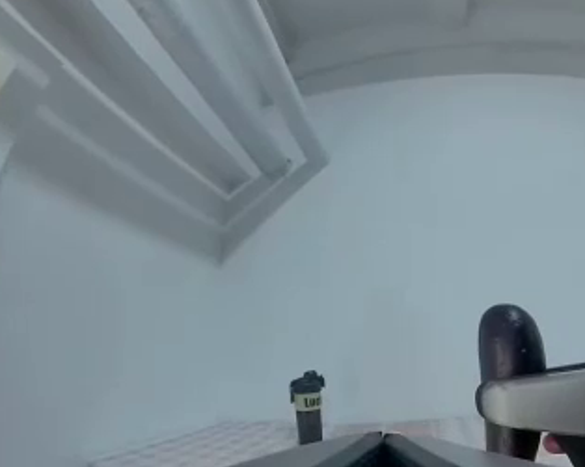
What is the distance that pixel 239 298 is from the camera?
1.236 metres

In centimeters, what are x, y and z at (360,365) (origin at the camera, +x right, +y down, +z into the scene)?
(22.4, 47.5, 91.8)

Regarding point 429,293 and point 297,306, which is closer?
point 429,293

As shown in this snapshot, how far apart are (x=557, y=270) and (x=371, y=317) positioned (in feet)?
2.482

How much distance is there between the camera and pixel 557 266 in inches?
28.88

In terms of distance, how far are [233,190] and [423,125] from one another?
96.5 cm

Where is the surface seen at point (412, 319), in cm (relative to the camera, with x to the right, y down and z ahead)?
(41.8, 30.4, 90.3)

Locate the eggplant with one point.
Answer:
(505, 345)

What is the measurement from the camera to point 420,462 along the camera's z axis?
59mm

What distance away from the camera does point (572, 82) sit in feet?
3.268

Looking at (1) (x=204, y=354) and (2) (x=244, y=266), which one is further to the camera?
(2) (x=244, y=266)

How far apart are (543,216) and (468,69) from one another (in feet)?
3.583

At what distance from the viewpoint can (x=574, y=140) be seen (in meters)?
0.879

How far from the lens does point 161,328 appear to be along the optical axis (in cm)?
100.0

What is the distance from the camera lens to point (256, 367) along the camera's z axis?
1090 mm

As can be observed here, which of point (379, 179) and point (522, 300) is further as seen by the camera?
point (379, 179)

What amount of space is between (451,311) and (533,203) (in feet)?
1.916

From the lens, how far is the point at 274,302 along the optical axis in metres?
1.158
